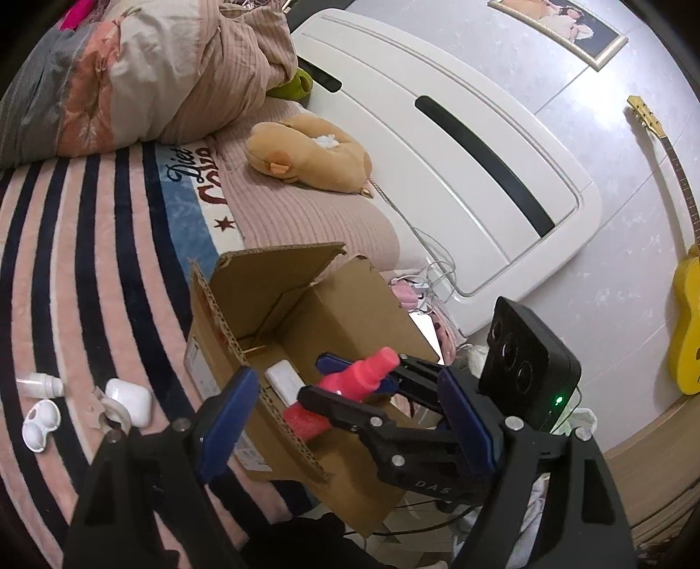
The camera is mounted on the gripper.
| camera-to-tan plush toy at (306,156) distance | 441 mm. |
| depth at the box at (350,301) | 288 mm. |
| the white earbud case at (129,401) distance to camera | 175 mm. |
| Distance (pixel (227,158), the tan plush toy at (306,156)) | 193 mm. |
| farther from camera (pixel (298,201) vs the white headboard at (460,145)) | The white headboard at (460,145). |
| pixel (135,235) or pixel (439,485) farther away | Pixel (135,235). |
| measured depth of pixel (442,260) | 668 mm. |
